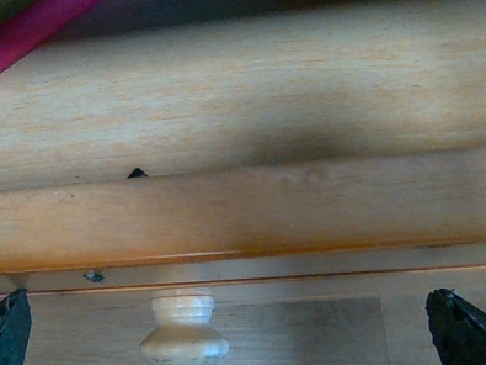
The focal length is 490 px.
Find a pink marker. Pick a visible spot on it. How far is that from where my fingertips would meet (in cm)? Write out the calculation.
Where the fingertips would meet: at (219, 300), depth ~ 10.0 cm
Pink marker: at (25, 25), depth ~ 20.9 cm
Ahead = object depth - fingertip depth = 20.9 - 10.0 = 10.9 cm
Right of the fingertips ~ -7.5 cm
Down from the fingertips ~ -9.3 cm
Distance = sqrt(ahead**2 + right**2 + down**2) = sqrt(10.9**2 + (-7.5)**2 + (-9.3)**2) = 16.2 cm
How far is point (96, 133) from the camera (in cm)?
19.7
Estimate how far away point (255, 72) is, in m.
0.192
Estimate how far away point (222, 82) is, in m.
0.193
